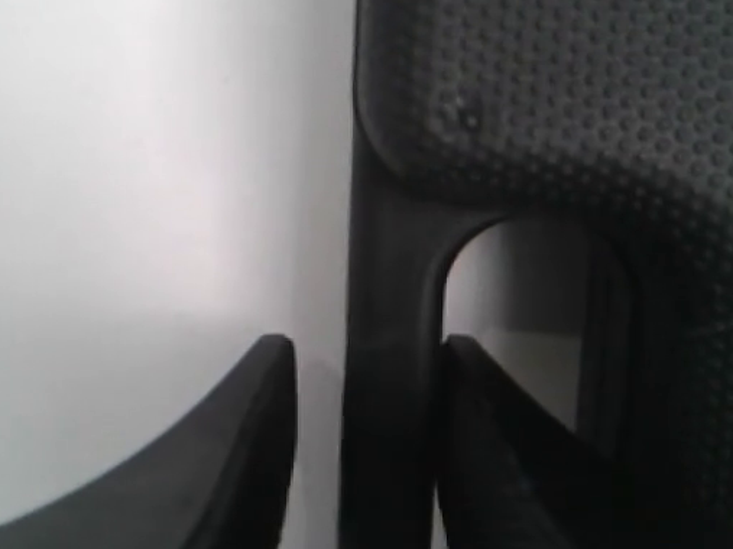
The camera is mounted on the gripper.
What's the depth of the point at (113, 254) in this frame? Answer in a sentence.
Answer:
From where the picture was taken, the point at (113, 254) is about 5.3 inches away.
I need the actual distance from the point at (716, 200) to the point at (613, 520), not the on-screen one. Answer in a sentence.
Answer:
In the real scene, the point at (716, 200) and the point at (613, 520) are separated by 1.4 inches, point to point.
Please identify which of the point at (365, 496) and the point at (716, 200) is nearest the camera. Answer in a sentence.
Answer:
Of the point at (716, 200) and the point at (365, 496), the one nearer the lens is the point at (716, 200).
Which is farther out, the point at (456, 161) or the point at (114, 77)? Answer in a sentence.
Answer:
In terms of distance to the camera, between the point at (456, 161) and the point at (114, 77) the larger belongs to the point at (114, 77).
